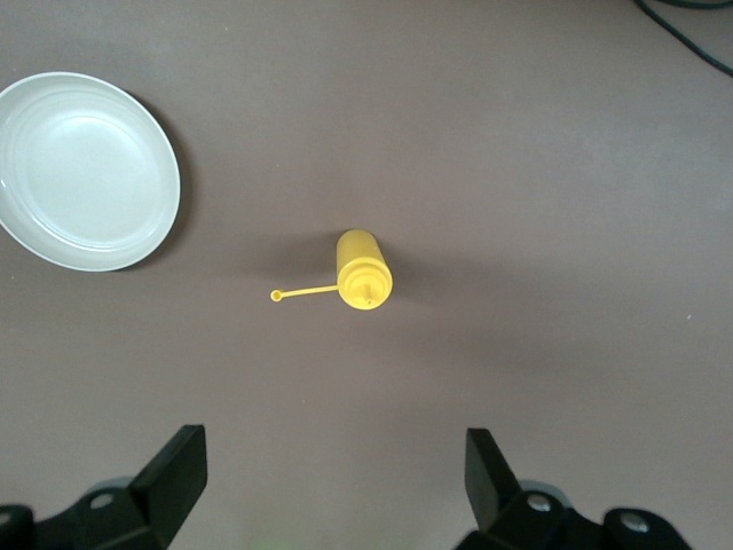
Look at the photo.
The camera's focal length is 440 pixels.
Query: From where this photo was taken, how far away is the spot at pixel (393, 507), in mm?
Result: 624
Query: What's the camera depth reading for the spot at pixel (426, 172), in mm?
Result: 499
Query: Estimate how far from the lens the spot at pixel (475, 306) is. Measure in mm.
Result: 546
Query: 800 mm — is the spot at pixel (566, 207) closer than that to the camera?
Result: yes
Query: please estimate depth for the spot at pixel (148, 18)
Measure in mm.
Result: 438
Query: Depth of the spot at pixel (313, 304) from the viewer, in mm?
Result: 533
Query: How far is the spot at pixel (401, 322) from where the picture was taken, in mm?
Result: 546
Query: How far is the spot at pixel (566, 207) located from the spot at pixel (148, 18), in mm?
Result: 493
